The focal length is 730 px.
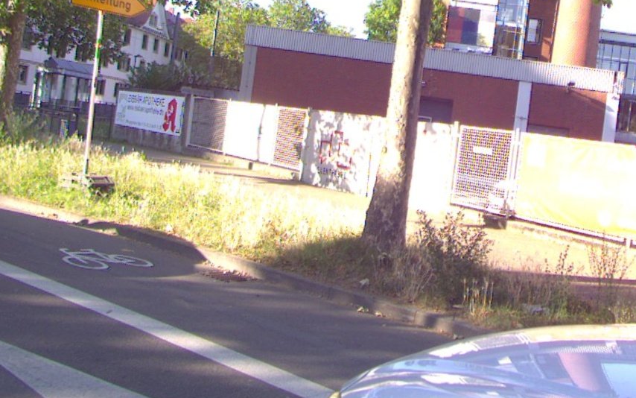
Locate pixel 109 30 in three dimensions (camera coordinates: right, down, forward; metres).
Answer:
(-16.02, -12.68, 59.19)

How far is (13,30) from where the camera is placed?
54.0ft

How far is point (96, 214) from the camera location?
9.89 m

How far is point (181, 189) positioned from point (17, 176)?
237cm

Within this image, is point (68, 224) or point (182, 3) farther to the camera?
point (182, 3)

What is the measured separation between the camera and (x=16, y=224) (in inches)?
358

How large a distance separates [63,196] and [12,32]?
730 centimetres

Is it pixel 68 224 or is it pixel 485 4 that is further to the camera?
pixel 485 4

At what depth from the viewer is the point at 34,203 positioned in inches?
417

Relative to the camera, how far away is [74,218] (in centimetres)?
987

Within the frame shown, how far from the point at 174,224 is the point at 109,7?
12.4ft

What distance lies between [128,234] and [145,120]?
18150mm

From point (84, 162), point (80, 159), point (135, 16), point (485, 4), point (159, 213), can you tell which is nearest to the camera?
point (159, 213)

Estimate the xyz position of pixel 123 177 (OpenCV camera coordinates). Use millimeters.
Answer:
(-3312, -389, 13346)

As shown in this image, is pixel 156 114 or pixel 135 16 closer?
pixel 135 16

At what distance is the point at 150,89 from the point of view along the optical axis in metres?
32.1

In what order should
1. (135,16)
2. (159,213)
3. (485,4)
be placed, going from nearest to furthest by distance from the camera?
(159,213), (135,16), (485,4)

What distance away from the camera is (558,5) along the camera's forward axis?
5260cm

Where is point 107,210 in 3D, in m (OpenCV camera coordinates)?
(-2.70, 0.12, 10.13)

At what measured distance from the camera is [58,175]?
40.9 feet

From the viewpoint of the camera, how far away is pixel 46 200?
1068 centimetres

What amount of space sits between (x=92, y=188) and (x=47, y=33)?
167 feet

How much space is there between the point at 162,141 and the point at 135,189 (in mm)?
13339
